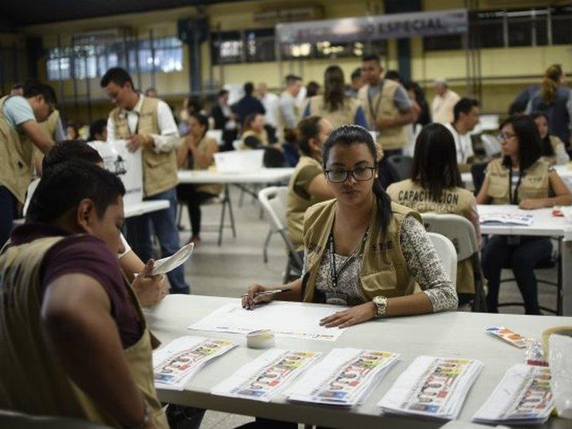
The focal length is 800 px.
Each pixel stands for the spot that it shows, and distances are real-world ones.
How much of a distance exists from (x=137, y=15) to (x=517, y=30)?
5.73m

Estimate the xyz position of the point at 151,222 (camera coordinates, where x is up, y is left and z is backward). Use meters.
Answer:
(-0.06, 0.97, -5.85)

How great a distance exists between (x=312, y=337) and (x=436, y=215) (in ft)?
5.04

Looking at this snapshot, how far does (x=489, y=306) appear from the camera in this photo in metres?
4.41

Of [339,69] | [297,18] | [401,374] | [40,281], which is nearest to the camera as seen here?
[40,281]

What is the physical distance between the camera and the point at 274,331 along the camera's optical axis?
2.30m

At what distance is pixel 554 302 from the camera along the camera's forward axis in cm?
527

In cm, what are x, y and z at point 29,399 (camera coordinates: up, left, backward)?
(-35, 48, -151)

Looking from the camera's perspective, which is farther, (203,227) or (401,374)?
(203,227)

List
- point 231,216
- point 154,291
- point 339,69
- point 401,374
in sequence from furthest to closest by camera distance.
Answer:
point 231,216, point 339,69, point 154,291, point 401,374

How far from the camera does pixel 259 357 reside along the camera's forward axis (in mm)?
2074

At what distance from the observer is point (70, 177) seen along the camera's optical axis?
1.63 m

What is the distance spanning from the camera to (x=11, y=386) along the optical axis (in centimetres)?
151

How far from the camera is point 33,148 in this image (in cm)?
473

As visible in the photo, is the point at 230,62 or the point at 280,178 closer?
the point at 280,178

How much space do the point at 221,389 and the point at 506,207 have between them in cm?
321

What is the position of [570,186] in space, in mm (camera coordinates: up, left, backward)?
(171, -1728, -4853)

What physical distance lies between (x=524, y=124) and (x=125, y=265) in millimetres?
2848

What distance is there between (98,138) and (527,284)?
3468 millimetres

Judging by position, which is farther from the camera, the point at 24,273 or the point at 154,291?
the point at 154,291

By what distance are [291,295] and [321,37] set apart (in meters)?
12.2

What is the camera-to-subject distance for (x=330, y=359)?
2002mm

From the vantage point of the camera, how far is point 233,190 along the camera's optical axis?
13.0 meters
